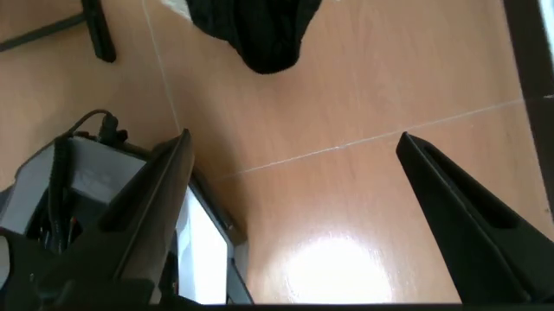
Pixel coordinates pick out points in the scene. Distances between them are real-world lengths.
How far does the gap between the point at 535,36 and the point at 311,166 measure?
539mm

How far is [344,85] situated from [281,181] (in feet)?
0.939

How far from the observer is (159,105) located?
0.750m

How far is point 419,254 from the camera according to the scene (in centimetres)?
69.1

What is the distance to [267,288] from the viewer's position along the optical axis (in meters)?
0.745

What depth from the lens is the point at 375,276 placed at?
0.708 m

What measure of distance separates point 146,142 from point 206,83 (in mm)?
231

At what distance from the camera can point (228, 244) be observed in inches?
21.73

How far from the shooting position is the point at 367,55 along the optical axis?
0.680m

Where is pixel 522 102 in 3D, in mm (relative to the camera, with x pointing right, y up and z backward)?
(568, 123, -648)

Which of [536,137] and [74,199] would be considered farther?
[536,137]

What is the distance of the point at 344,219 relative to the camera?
71.0cm

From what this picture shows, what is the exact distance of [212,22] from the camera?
0.379 metres

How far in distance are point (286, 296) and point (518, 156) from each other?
660 mm

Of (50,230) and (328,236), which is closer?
(50,230)

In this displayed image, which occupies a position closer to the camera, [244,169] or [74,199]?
[74,199]

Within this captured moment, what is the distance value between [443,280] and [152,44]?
952 mm

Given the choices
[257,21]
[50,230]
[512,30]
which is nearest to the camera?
[257,21]

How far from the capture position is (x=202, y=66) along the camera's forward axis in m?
0.728

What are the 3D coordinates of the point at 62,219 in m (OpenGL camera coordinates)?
(-0.399, -0.120, -0.522)

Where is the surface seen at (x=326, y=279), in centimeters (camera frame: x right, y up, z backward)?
(13.0, -31.8, -72.4)

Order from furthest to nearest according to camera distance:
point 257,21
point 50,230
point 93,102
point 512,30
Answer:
1. point 93,102
2. point 512,30
3. point 50,230
4. point 257,21

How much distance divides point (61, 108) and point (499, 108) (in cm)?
113.5
